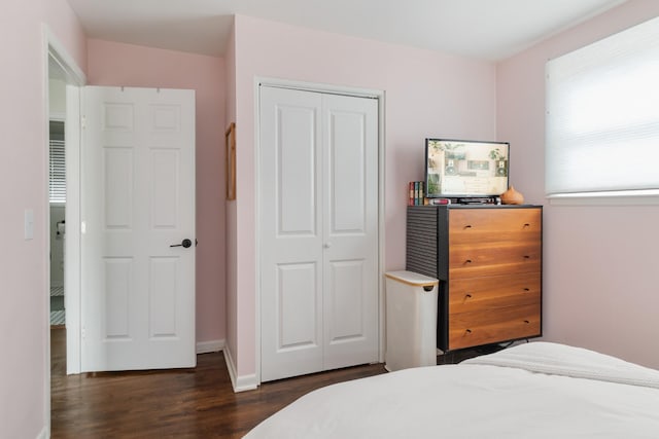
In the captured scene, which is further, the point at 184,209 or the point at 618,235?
the point at 184,209

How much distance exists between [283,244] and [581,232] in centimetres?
213

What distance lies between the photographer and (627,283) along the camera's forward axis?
2.36m

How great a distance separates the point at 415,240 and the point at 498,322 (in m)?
0.86

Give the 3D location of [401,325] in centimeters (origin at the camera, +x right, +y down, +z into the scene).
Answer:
(53, 79, 275)

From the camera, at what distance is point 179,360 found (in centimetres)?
290

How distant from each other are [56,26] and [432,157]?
2.57 metres

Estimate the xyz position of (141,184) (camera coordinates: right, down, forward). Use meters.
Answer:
(-1.46, -0.27, 2.88)

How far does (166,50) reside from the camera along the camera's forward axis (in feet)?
10.2

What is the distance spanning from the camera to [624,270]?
2377mm

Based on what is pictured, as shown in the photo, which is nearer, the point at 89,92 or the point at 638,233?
the point at 638,233

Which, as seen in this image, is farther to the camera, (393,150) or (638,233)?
(393,150)

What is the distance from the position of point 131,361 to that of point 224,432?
1224 mm

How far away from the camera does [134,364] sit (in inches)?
112

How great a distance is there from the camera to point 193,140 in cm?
294

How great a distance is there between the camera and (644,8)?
7.46ft

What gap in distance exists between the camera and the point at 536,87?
9.85 ft

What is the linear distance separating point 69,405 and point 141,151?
1.79m

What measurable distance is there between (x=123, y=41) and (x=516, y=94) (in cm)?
329

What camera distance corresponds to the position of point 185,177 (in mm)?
2939

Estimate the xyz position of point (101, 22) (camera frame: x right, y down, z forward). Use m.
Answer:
(-1.63, -1.41, 2.64)
